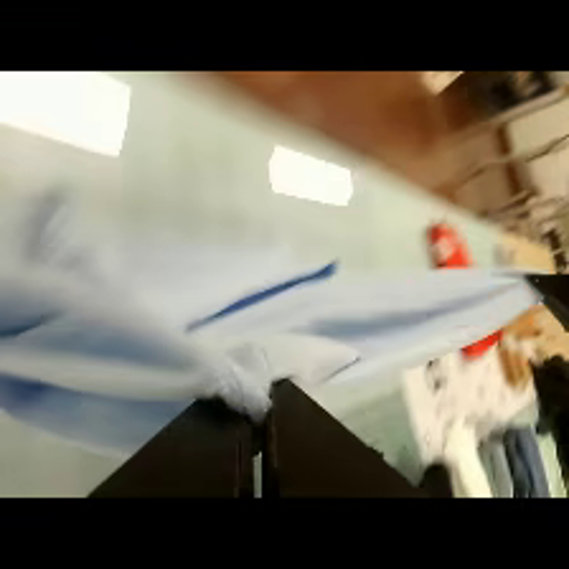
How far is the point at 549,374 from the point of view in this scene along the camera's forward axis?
1.303 m

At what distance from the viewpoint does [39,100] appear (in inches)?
20.59

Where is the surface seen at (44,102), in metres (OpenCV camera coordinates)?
(-0.190, -0.166, 0.526)

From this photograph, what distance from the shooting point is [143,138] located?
610 mm

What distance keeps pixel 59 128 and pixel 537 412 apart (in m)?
1.119

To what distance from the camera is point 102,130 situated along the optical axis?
1.878 ft

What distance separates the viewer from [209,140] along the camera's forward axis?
2.307 feet

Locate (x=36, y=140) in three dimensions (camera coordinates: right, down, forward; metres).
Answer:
(-0.189, -0.127, 0.504)

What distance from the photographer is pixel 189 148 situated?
2.194ft

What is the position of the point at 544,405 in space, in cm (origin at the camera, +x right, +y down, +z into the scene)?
(58.1, 23.0, 126.6)

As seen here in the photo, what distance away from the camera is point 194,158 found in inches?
26.53

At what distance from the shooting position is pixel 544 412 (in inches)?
49.40

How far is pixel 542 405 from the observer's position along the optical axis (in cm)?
126.8

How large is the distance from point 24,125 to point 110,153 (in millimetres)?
88

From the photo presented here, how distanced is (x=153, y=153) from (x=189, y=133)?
0.071 metres
